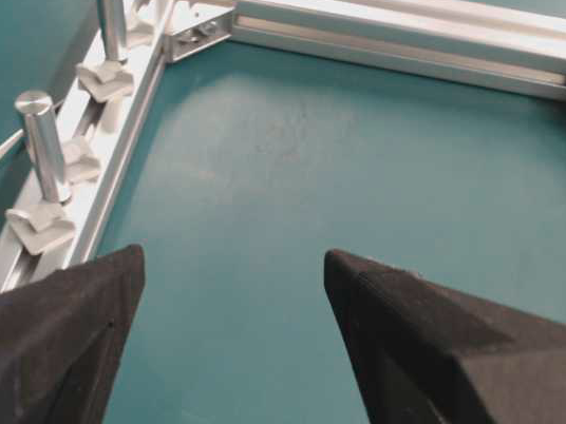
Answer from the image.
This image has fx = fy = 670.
Operator: Determine whether the white clip at column 40, row 225 is wider than 40 mm.
Robot: no
Operator: Give the depth of the white clip at column 40, row 225 relative to the camera.
Robot: 254 mm
